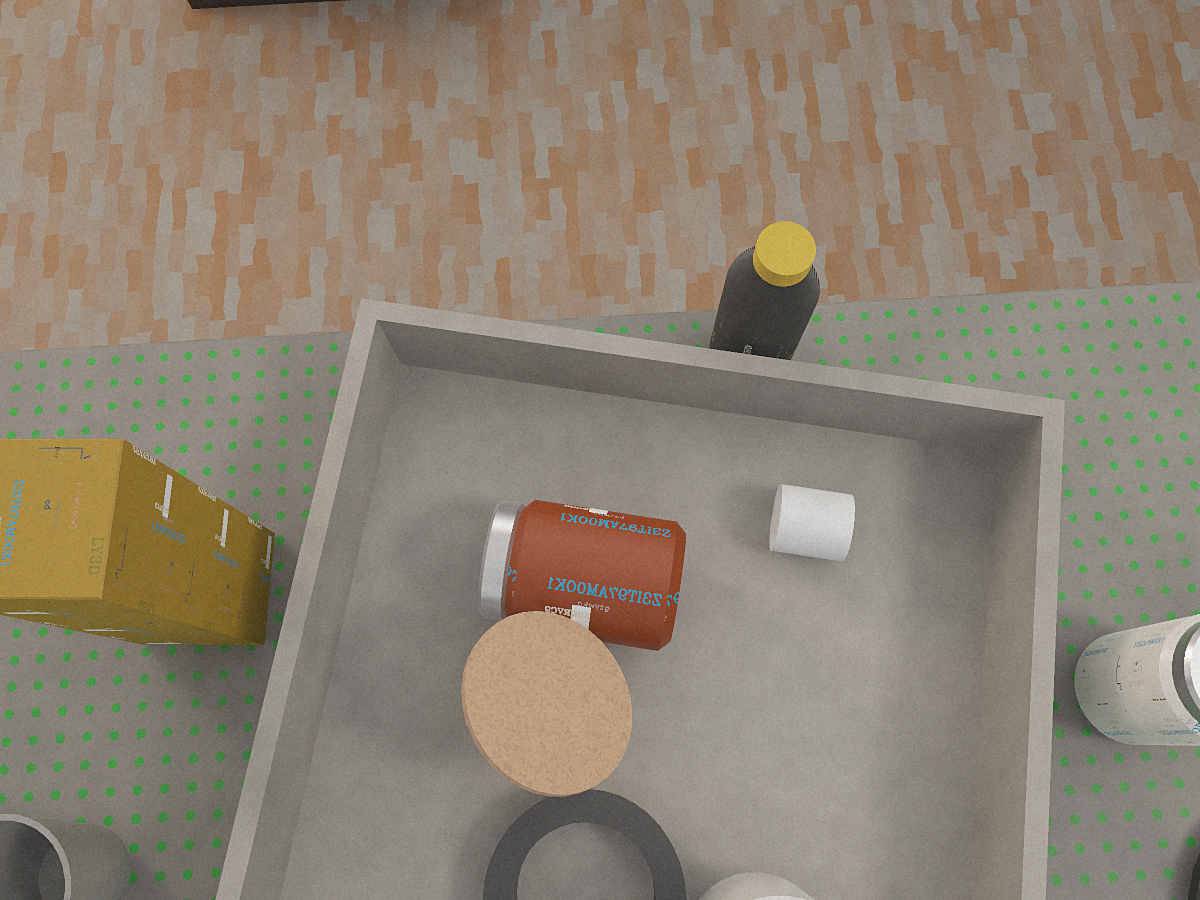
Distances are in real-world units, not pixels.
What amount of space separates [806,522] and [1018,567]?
4.64 inches

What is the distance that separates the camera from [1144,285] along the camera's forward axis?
66.8 centimetres

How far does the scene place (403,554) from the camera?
62.2 cm

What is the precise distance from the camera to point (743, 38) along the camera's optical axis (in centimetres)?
179.8

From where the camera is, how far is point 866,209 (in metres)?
1.70

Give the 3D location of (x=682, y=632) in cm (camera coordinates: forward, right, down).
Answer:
(60.7, 4.9, 10.8)

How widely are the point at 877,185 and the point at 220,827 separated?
1476mm

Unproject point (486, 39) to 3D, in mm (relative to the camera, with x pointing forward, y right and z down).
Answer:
(1803, -200, -722)

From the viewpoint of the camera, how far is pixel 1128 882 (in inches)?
22.43

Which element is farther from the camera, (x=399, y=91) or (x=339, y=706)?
(x=399, y=91)

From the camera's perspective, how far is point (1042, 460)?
559 mm

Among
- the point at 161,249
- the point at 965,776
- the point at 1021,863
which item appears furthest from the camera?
the point at 161,249

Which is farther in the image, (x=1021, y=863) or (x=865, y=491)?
(x=865, y=491)

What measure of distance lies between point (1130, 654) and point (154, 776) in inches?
21.36

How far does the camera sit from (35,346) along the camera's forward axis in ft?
5.42

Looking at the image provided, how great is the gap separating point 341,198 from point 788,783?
4.591ft

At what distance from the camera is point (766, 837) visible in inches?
22.65
